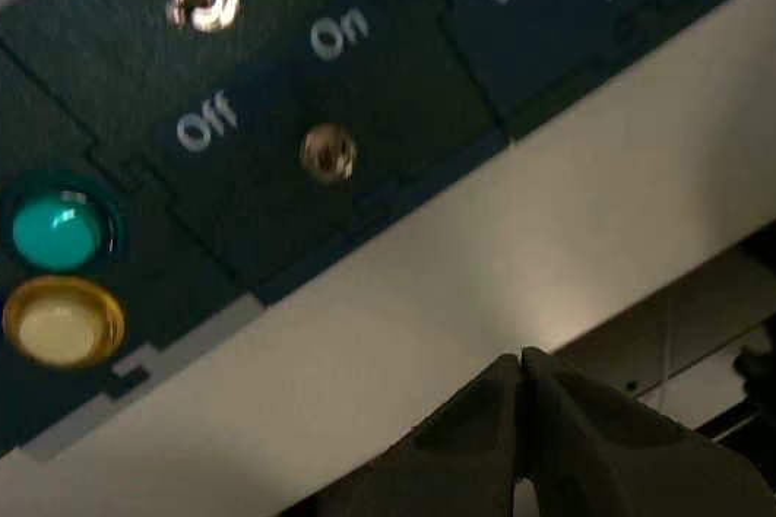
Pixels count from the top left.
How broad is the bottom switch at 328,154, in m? 0.017 m
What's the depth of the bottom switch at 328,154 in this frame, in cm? 19.3 cm
